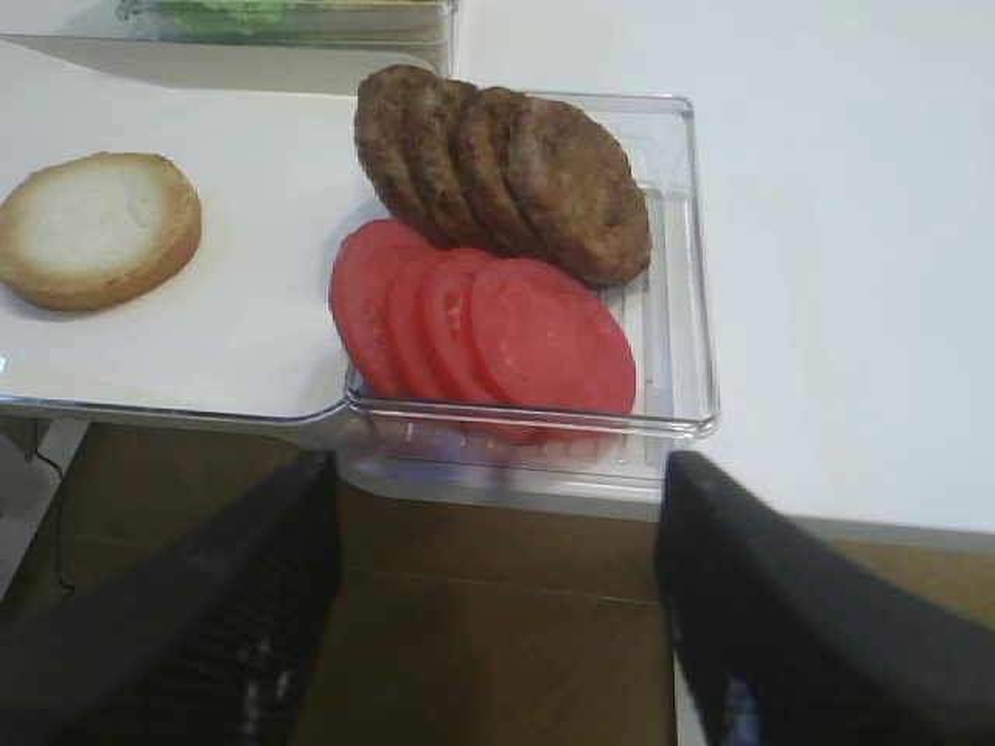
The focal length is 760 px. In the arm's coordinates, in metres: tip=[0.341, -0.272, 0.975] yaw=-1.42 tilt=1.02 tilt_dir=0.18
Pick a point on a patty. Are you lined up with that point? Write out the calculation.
Patty: pixel (571, 182)
Spot straight below the gripper: (521, 719)
Gap right in the image ≈ 0.027 m
Gap up in the image ≈ 0.210 m
Image right, in the arm's axes = (cos(yaw), sin(yaw)) = (cos(-1.42), sin(-1.42)) = (0.150, -0.989)
Image up, in the arm's axes = (-sin(yaw), cos(yaw)) = (0.989, 0.150)
Move = gap right · image right + gap up · image up = 0.027 · (0.150, -0.989) + 0.210 · (0.989, 0.150) = (0.212, 0.005) m
Target = tip + move = (0.341, -0.272) + (0.212, 0.005) = (0.553, -0.267) m
Length of the move = √(0.212² + 0.005²) = 0.212 m
Lined up (within 0.02 m)? 0.212 ≥ 0.02, so no
